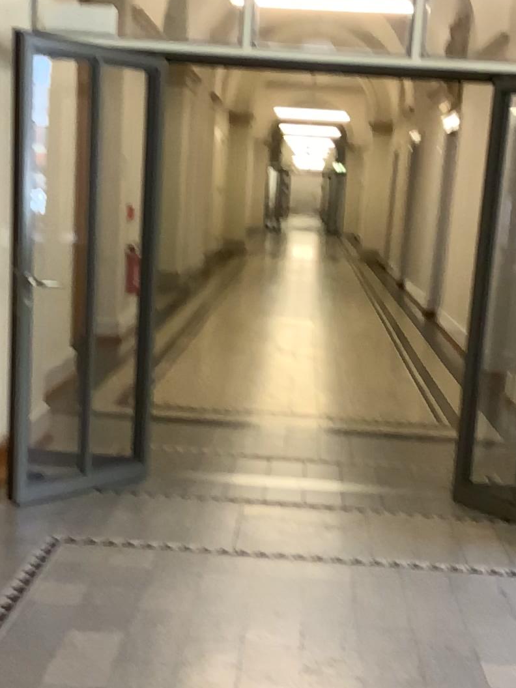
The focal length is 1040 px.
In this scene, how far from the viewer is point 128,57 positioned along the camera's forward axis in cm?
493

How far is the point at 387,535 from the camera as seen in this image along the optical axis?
15.4ft

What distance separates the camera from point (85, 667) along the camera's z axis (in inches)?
129

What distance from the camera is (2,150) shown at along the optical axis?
4.87 meters

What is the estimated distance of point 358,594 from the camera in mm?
4000

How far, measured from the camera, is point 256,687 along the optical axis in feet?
10.5

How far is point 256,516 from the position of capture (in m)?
4.85

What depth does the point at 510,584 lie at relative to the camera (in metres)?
4.19
